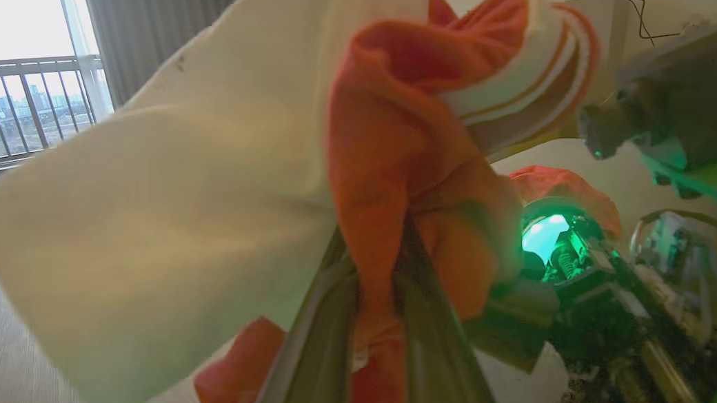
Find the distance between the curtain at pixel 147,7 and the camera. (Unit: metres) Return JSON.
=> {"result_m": 2.835}
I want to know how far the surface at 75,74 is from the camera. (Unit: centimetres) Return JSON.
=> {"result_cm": 273.7}
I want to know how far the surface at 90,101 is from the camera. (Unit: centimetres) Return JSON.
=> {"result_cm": 284.4}
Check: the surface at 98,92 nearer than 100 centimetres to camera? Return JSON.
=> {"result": false}
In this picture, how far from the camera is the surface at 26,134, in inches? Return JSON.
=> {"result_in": 104.0}
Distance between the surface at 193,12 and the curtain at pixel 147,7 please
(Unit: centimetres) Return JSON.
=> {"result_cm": 37.1}
